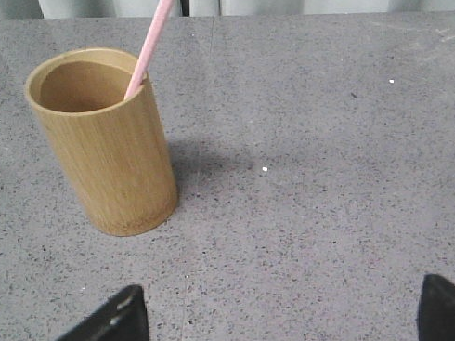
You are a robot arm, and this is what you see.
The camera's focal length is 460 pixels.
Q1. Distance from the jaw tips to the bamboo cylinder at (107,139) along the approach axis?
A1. 7.7 inches.

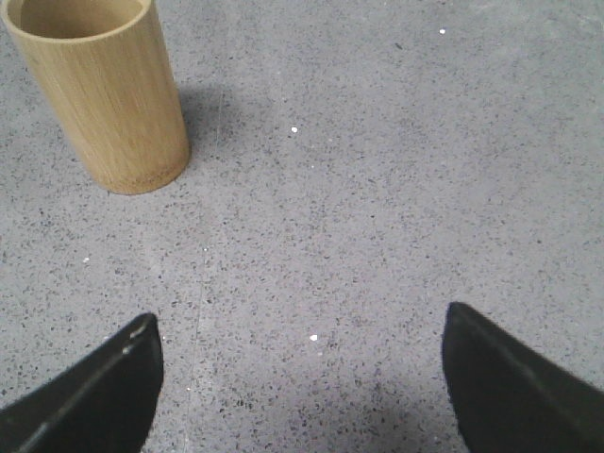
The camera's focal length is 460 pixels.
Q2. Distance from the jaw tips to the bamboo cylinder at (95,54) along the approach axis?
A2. 6.0 inches.

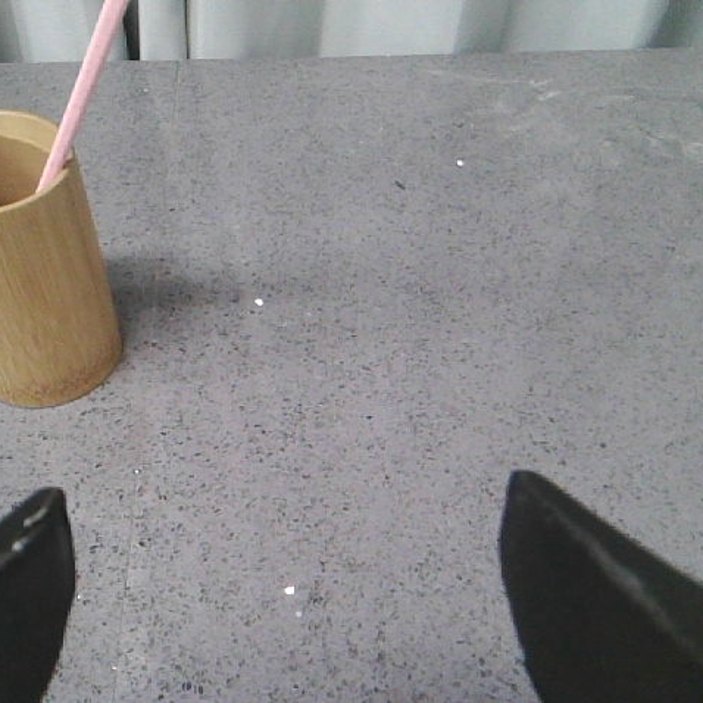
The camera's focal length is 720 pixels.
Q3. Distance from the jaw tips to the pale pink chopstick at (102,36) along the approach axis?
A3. 7.4 inches.

